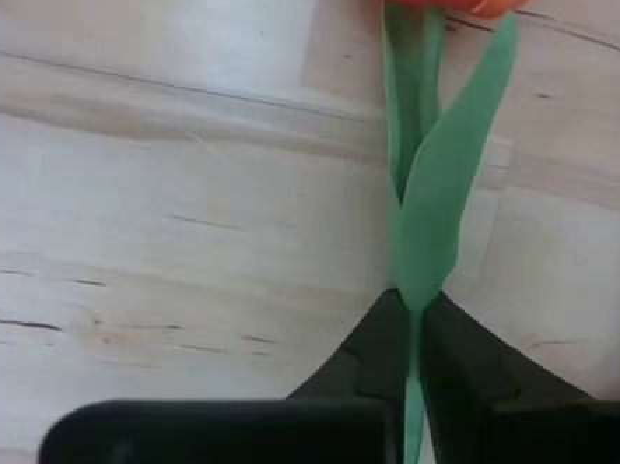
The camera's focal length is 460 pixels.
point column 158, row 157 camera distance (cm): 9.8
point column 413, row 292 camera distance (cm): 9.9
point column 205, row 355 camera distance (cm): 10.4
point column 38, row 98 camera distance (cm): 9.7
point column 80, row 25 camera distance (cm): 9.5
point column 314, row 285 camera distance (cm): 10.1
